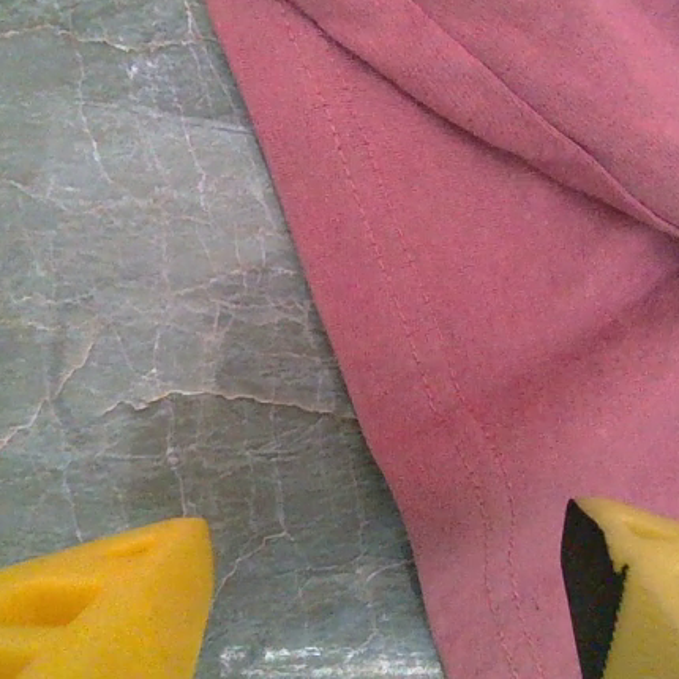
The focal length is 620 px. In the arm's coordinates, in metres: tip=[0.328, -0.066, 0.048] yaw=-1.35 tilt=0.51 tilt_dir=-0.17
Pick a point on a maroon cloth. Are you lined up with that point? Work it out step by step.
Maroon cloth: pixel (580, 153)
Spot straight below the gripper: (351, 470)
Gap right in the picture ≈ 0.052 m
Gap up in the picture ≈ 0.067 m
Picture right, in the arm's axes = (cos(yaw), sin(yaw)) = (cos(-1.35), sin(-1.35)) = (0.219, -0.976)
Picture up, in the arm's axes = (-sin(yaw), cos(yaw)) = (0.976, 0.219)
Move = gap right × picture right + gap up × picture up = 0.052 × (0.219, -0.976) + 0.067 × (0.976, 0.219) = (0.077, -0.036) m
Target = tip + move = (0.328, -0.066) + (0.077, -0.036) = (0.405, -0.102) m
Distance to move = √(0.077² + (-0.036)²) = 0.085 m
Lined up (within 0.02 m)? 0.085 ≥ 0.02, so no
